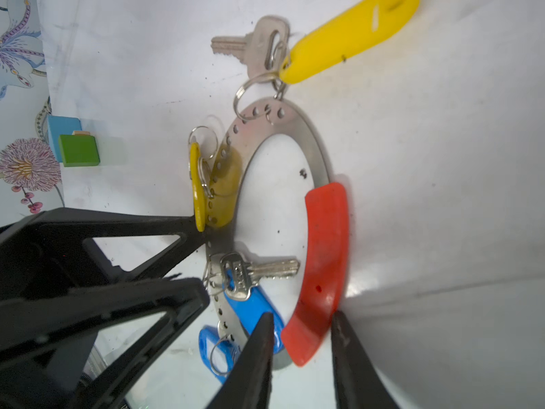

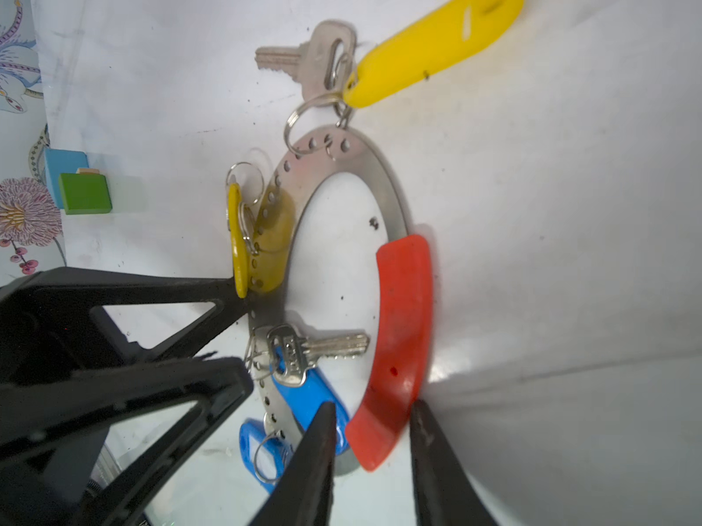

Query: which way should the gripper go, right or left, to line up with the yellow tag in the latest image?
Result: right
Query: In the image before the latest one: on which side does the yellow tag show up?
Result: right
